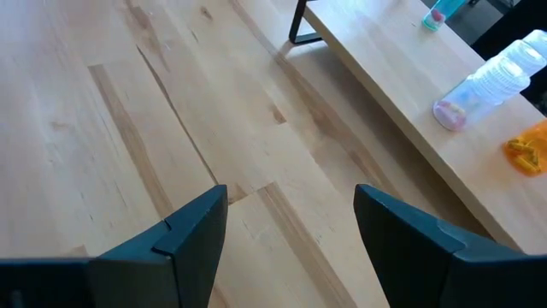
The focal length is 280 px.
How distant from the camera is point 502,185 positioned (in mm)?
231

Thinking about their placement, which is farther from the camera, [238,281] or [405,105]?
[405,105]

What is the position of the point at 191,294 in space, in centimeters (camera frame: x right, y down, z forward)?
(-2.1, 3.5, 6.9)

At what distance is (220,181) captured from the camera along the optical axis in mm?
208

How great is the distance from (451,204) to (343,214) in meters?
0.121

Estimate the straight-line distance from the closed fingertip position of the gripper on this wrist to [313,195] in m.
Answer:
0.119

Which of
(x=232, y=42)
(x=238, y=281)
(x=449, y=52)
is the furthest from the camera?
(x=449, y=52)

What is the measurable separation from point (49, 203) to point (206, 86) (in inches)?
5.61

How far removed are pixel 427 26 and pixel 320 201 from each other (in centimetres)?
26.9

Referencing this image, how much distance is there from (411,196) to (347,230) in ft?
0.263

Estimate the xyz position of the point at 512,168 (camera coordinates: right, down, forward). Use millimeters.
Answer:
(213, 13, 246)

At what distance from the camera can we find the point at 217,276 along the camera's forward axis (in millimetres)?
176

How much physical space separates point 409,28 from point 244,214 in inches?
11.30

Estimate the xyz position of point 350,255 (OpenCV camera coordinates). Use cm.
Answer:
(5.8, 7.6, 20.9)

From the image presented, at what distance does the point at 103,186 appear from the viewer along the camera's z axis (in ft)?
0.599

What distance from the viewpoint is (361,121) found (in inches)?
11.18

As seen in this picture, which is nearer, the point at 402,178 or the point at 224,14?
the point at 402,178

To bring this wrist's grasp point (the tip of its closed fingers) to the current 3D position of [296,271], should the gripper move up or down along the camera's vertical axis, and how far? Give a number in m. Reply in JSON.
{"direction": "down", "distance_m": 0.062}

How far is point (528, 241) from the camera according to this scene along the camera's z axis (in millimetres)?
208

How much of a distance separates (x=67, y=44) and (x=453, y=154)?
1.096 ft

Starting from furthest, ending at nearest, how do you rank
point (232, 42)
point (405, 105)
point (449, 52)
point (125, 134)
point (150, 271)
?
1. point (449, 52)
2. point (232, 42)
3. point (405, 105)
4. point (125, 134)
5. point (150, 271)

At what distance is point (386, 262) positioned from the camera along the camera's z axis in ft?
0.281

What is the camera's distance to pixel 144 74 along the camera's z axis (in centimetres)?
23.5

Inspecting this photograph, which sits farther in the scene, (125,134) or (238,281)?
(125,134)

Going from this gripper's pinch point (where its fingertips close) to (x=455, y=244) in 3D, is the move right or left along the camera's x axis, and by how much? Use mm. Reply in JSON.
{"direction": "right", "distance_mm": 31}

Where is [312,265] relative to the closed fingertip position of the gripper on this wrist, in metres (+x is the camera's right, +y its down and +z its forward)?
(0.017, 0.060, 0.087)

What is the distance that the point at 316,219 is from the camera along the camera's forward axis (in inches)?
8.47
